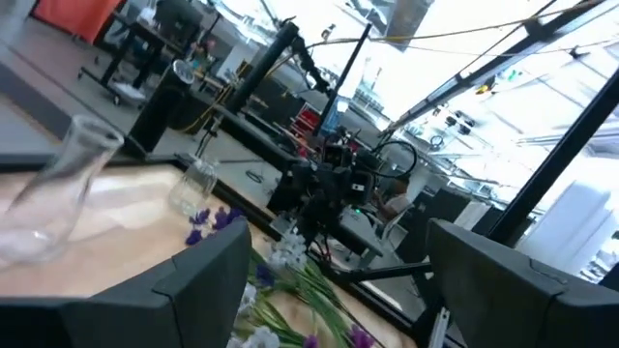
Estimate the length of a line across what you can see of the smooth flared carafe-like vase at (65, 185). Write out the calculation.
True size ≈ 15.6 cm
Edges: (10, 261), (110, 125)
Size in the image = √((110 − 10)² + (261 − 125)²) = 169 px
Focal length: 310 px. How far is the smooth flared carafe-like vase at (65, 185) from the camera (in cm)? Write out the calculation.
Depth = focal length × true size / size in the image = 310 × 15.6 / 169 = 28.6 cm
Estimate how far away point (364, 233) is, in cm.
120.7
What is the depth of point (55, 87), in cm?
311.5
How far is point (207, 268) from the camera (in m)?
0.071
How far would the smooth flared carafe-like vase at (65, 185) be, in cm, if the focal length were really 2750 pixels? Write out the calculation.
Depth = focal length × true size / size in the image = 2750 × 15.6 / 169 = 253.8 cm
